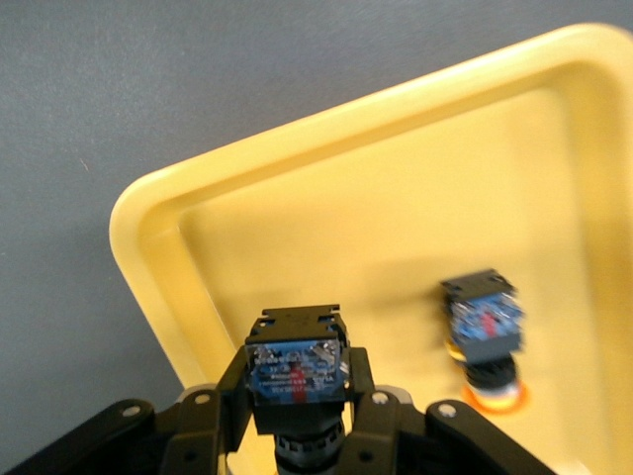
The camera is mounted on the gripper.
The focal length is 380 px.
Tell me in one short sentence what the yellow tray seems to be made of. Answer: The yellow tray seems to be made of smooth plastic.
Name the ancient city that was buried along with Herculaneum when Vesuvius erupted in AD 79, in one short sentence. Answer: The city was Pompeii.
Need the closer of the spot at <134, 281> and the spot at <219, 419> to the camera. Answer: The spot at <219, 419> sits closer.
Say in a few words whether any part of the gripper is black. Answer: Yes, its fingers are black.
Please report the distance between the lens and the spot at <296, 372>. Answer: The spot at <296, 372> sits about 5.1 in away.
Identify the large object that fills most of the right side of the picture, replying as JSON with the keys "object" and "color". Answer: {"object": "tray", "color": "yellow"}
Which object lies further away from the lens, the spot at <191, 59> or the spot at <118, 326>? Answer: That's the spot at <118, 326>.
